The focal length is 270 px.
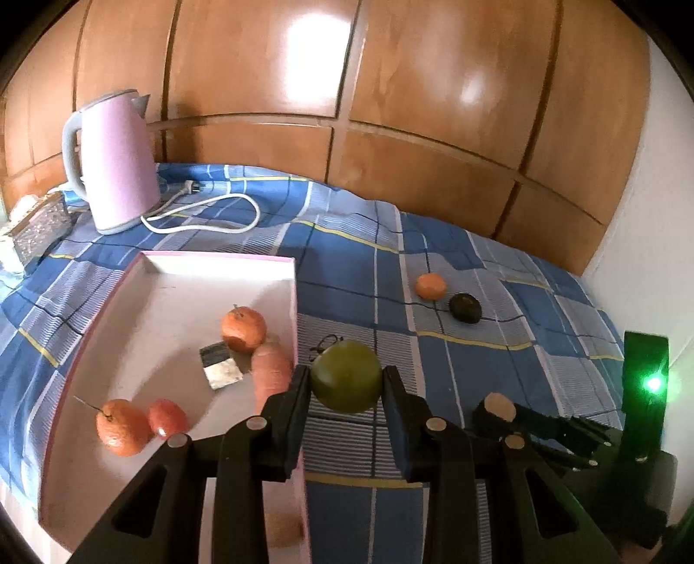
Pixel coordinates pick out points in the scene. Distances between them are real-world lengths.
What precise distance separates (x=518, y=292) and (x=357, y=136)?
0.39m

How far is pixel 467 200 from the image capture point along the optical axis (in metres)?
0.48

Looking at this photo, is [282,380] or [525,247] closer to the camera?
[282,380]

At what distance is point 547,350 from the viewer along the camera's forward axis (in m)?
0.28

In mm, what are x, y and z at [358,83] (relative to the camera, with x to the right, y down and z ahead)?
(25, -380, 345)

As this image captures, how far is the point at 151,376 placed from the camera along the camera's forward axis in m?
0.17

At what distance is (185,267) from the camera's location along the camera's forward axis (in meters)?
0.26

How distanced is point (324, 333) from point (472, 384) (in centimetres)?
15.3

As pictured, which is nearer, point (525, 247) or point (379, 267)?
point (379, 267)

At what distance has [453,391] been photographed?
0.723 feet

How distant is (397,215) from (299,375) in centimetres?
38.6

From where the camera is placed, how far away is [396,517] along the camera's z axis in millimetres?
131

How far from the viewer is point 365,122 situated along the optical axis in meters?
0.40

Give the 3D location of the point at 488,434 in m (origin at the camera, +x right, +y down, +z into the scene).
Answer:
(0.109, 0.100, 0.162)

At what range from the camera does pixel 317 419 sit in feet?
0.59

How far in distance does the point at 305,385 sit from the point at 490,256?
0.46m

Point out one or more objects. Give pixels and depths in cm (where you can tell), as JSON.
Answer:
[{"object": "glittery box", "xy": [41, 226]}, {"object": "green round fruit", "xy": [346, 375], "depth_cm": 10.5}, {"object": "white cord", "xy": [207, 227]}, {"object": "pink kettle", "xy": [115, 161]}, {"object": "small red fruit", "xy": [168, 418], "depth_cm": 13.0}, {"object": "small dark-and-white block", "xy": [220, 365], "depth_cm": 16.6}]

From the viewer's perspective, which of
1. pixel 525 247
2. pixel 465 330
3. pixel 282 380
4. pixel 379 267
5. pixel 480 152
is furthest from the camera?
pixel 525 247
